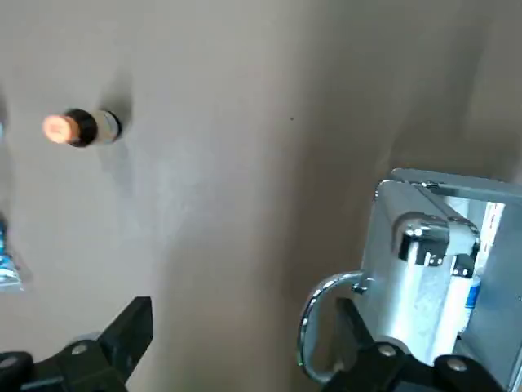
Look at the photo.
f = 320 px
Is the target, the handle at <307, 338>, left or right of where the fingers are?
right

how much up/down does the arm need to go, in the end effector's frame, to face the handle at <307, 338> straight on
(in centimetres) Round it. Leave out the unit. Use signs: + is up.
-7

I'd like the distance from the camera to the handle at <307, 338>. (in centimetres) Round it. Leave out the unit.
25

